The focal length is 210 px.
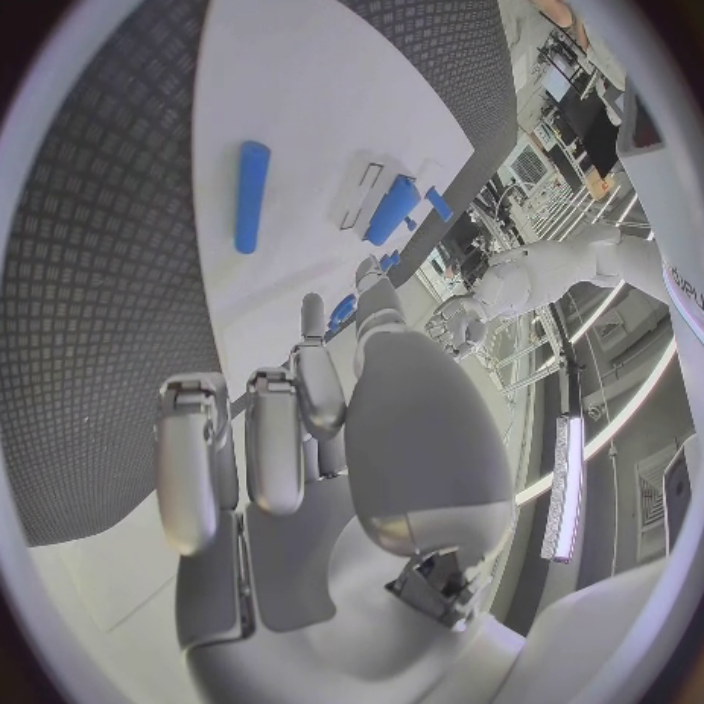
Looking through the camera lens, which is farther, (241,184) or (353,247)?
(353,247)

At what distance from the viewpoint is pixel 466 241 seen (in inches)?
61.27

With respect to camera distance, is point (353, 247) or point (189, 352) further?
point (353, 247)

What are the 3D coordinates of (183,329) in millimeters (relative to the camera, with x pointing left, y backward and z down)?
(129, -125, -14)

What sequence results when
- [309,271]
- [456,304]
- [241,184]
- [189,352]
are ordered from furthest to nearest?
[456,304] > [309,271] > [189,352] > [241,184]

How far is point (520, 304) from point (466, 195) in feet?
0.888

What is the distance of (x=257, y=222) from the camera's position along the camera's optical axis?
3.70 inches

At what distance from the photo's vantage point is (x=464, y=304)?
1.295 feet

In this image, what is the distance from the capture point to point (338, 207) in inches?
6.10

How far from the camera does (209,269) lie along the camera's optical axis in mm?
109

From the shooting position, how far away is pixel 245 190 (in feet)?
0.253

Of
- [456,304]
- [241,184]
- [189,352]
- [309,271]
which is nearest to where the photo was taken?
[241,184]

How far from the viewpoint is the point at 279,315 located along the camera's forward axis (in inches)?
9.12

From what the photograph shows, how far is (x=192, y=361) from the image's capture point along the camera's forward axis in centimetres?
15.9

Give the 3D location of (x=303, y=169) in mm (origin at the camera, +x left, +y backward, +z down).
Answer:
(30, -106, -90)

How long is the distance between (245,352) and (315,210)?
0.160 metres

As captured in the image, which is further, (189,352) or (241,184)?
(189,352)

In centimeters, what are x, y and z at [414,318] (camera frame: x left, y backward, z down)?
(-38.4, -122.9, -16.5)

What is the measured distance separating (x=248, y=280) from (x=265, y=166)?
0.088m

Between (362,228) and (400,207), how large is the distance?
0.042 m

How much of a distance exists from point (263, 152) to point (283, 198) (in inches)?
1.76

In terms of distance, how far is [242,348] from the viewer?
21.9cm

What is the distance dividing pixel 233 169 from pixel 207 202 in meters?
0.019
